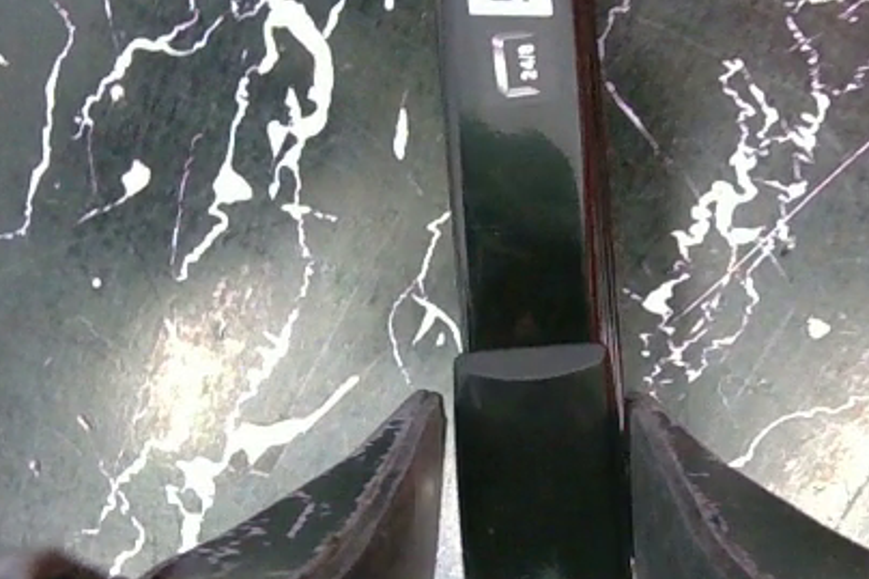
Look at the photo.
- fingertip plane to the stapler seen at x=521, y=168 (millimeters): 29
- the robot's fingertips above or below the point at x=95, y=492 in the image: above
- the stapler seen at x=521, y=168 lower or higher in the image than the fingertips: higher
